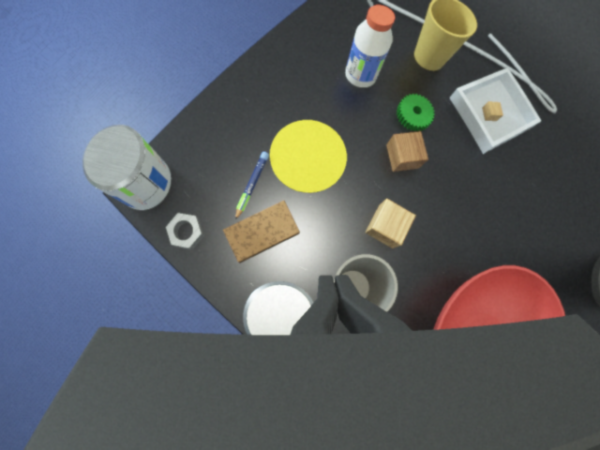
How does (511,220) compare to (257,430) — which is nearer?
(257,430)

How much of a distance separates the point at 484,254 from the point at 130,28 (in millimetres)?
1317

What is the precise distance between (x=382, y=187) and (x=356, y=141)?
0.07 meters

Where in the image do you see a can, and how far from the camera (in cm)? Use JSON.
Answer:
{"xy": [275, 308], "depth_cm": 34.0}

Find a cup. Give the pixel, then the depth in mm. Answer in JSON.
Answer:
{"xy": [371, 278], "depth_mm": 450}

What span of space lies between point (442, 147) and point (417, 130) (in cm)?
4.1

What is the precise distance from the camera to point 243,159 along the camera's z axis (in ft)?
1.60

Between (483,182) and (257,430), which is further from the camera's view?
(483,182)

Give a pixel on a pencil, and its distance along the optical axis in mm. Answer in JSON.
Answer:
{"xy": [251, 184], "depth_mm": 473}

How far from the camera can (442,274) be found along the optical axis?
1.557ft

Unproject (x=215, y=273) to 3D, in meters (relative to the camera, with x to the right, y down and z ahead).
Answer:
(-0.102, 0.058, 0.462)

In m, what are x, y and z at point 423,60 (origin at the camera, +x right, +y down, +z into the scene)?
(0.179, -0.233, 0.507)

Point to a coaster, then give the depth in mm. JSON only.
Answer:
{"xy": [307, 157], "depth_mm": 487}

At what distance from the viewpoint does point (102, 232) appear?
3.476 ft

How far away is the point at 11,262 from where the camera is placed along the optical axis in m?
1.03

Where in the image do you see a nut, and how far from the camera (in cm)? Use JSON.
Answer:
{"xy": [176, 225], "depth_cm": 45.5}

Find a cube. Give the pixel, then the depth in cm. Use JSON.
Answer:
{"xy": [390, 224], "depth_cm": 44.1}

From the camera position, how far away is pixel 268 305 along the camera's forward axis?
34.0 cm

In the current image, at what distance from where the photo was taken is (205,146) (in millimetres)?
488

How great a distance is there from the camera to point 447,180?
0.49 meters

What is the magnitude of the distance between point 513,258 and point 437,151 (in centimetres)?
18.0

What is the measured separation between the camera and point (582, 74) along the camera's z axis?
544mm
